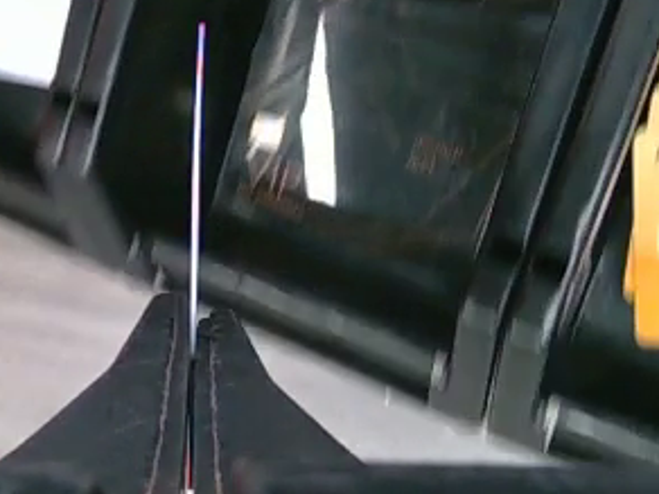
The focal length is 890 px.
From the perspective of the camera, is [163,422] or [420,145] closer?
[163,422]

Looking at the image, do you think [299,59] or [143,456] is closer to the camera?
[143,456]

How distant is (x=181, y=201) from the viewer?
10.85 inches

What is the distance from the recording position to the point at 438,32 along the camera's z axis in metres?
0.266

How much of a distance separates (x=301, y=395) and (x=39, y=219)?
10.4cm

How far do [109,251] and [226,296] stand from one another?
0.039 meters

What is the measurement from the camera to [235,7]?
266 millimetres

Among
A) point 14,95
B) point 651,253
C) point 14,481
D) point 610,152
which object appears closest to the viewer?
point 14,481

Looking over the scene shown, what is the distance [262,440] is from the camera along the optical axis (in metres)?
0.088

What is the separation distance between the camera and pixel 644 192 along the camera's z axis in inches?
9.17

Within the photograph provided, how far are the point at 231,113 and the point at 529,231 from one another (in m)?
0.124

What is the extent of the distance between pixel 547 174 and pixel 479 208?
0.249 feet

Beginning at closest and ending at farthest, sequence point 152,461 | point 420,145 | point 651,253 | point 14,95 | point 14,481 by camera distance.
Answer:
point 14,481
point 152,461
point 651,253
point 420,145
point 14,95

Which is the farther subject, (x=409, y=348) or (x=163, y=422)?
(x=409, y=348)

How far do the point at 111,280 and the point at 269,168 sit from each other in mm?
78

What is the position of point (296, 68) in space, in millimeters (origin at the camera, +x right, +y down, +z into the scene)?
(-11, -57, 280)

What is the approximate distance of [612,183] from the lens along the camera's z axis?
0.619 feet

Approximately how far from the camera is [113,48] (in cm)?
22.0

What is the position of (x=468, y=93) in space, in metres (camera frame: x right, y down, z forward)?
(0.040, -0.045, 0.265)

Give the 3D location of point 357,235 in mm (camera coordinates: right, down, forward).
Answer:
(8, -4, 280)

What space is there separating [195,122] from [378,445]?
0.387 ft

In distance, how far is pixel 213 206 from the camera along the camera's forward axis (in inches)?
11.58

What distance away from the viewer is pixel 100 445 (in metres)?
0.084
